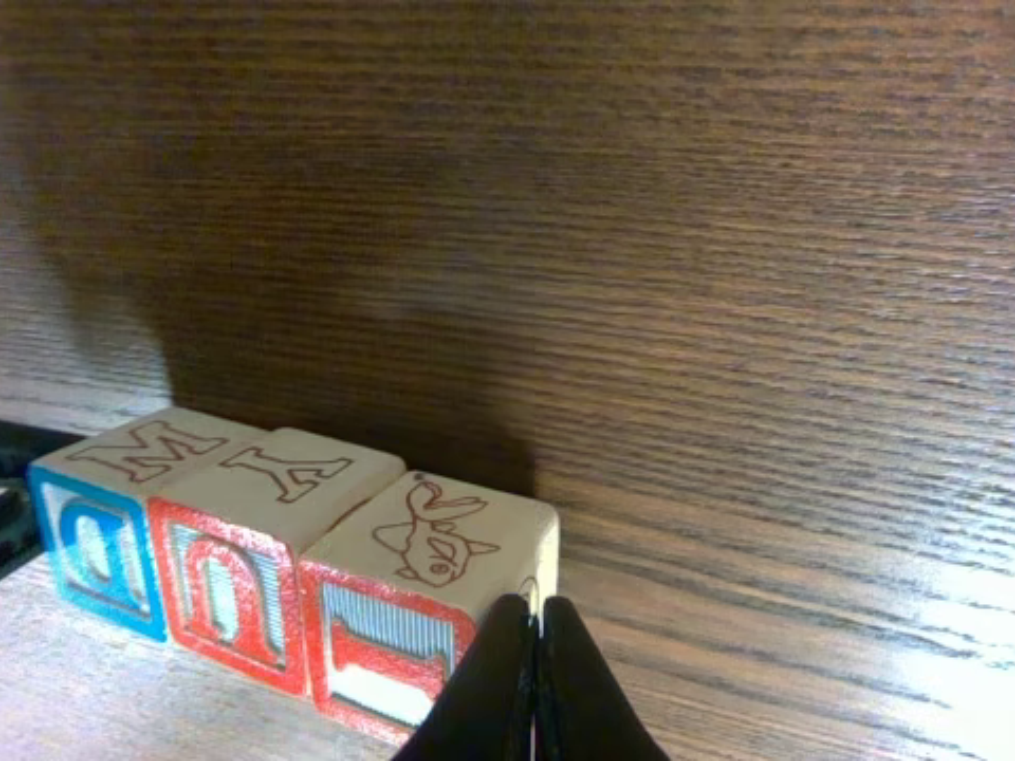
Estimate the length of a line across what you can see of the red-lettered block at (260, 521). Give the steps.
Real size ≈ 4.1 cm
Opposite edges: (201, 654), (300, 432)
Apparent size = √((300 - 201)² + (654 - 432)²) = 243 px
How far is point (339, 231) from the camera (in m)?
0.12
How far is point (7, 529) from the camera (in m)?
0.12
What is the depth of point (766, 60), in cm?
9.2
